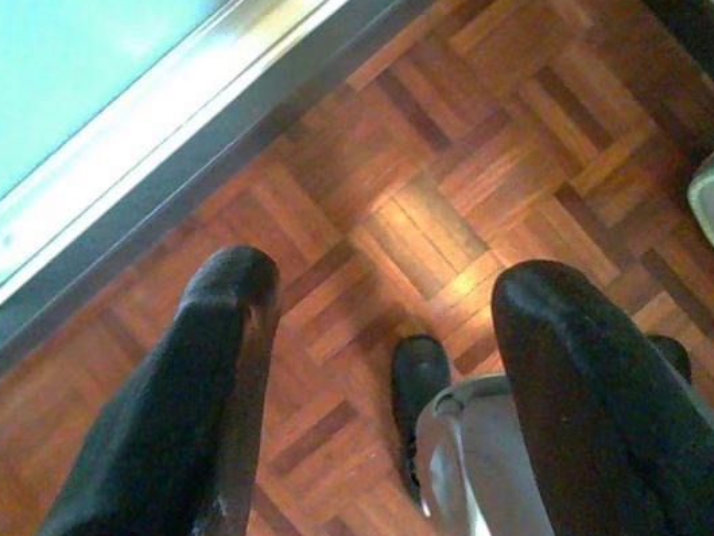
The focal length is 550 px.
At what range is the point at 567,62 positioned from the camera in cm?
66.5

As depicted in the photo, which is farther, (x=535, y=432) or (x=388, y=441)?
(x=388, y=441)

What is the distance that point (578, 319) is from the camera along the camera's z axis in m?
0.077

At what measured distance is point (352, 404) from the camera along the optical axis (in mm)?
674

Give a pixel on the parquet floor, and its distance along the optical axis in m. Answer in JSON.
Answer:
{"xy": [456, 132], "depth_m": 0.669}

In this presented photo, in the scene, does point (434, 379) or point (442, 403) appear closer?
point (442, 403)

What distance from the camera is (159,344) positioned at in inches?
2.80

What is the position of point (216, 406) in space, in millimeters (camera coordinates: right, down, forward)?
(-16, 16, 62)

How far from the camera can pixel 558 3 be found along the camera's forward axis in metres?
0.665

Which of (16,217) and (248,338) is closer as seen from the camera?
(248,338)

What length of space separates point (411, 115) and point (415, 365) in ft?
0.991

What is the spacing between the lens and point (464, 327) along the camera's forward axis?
2.193 ft

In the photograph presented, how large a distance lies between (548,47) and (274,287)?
680 mm

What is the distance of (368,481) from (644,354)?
0.651m

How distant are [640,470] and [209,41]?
0.568m

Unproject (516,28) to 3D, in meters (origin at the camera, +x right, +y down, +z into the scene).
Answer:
(0.195, -0.292, 0.664)

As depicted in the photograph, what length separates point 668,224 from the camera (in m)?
0.661

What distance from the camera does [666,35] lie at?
66.0cm
